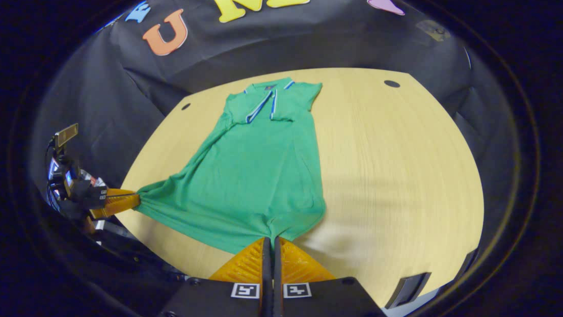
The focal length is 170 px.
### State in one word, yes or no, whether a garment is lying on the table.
Yes

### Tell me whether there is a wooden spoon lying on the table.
No, there isn't one.

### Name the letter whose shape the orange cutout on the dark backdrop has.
The letter U

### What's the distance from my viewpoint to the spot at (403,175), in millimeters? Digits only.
218

